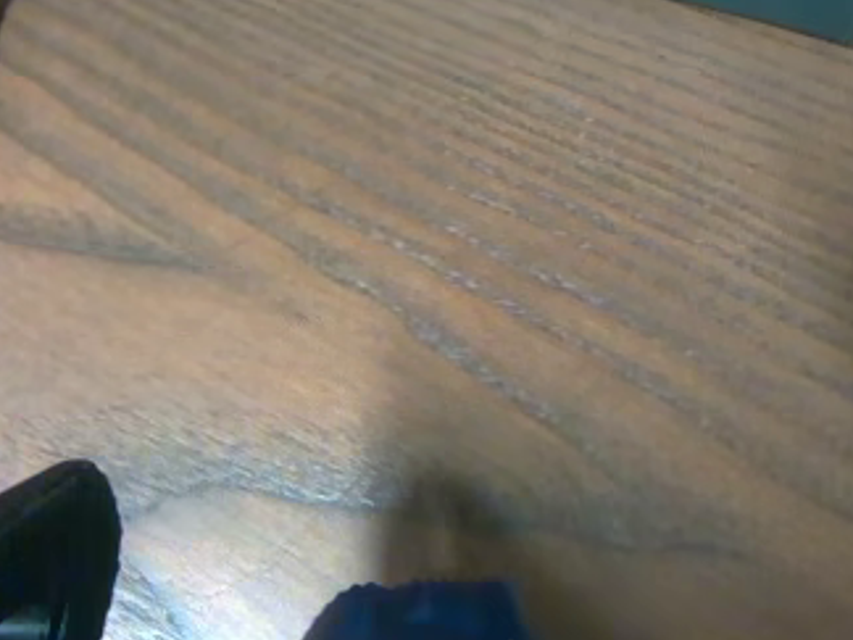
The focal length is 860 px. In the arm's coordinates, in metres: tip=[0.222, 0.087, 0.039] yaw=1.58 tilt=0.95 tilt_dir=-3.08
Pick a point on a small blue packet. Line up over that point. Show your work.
Small blue packet: pixel (427, 633)
Going straight down, the gripper lands at: (542, 578)
Gap right in the image ~ -0.015 m
Gap up in the image ~ -0.010 m
Image right, in the arm's axes = (cos(yaw), sin(yaw)) = (cos(1.58), sin(1.58)) = (-0.009, 1.000)
Image up, in the arm's axes = (-sin(yaw), cos(yaw)) = (-1.000, -0.009)
Move = gap right * image right + gap up * image up = -0.015 * (-0.009, 1.000) + (-0.010) * (-1.000, -0.009) = (0.010, -0.015) m
New position = tip + move = (0.222, 0.087) + (0.010, -0.015) = (0.232, 0.072) m
Distance to move = sqrt(0.010**2 + (-0.015)**2) = 0.018 m
Already lined up (within 0.02 m)? 0.018 < 0.02, so yes
